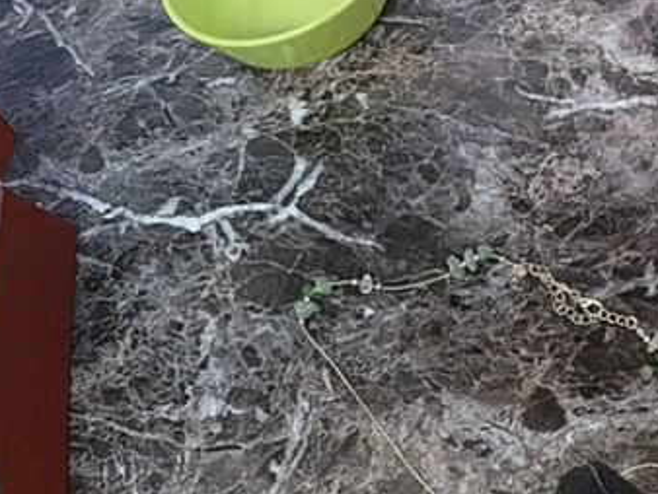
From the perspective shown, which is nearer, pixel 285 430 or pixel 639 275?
pixel 639 275

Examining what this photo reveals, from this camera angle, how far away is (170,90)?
0.330m

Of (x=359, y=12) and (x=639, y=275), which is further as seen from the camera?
(x=359, y=12)

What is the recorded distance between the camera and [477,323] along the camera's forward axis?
0.822ft

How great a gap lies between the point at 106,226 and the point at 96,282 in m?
0.029

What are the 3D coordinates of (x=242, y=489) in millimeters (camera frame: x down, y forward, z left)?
(98, 257, 33)

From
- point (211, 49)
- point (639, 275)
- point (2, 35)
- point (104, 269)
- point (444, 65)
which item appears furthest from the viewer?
point (2, 35)

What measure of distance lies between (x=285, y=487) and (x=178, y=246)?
4.67 inches

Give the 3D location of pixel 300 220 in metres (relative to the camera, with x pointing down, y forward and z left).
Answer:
(-0.011, 0.286, 0.012)

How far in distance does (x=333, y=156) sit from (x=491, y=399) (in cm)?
12.3

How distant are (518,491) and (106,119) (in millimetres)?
269

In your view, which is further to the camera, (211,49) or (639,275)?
(211,49)

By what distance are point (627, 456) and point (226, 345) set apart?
0.544 feet

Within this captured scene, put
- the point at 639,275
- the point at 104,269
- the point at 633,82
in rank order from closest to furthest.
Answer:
the point at 639,275 → the point at 633,82 → the point at 104,269

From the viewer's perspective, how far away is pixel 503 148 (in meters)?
0.267

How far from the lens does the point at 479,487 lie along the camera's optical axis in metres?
0.232

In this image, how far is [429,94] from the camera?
28.5cm

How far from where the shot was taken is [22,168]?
0.346 metres

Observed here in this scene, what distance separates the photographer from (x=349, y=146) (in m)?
0.289

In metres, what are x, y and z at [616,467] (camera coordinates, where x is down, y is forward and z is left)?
(0.081, 0.219, -0.104)

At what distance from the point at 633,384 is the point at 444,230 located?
96 millimetres

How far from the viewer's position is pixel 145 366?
287 mm

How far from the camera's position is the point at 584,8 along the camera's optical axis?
274mm
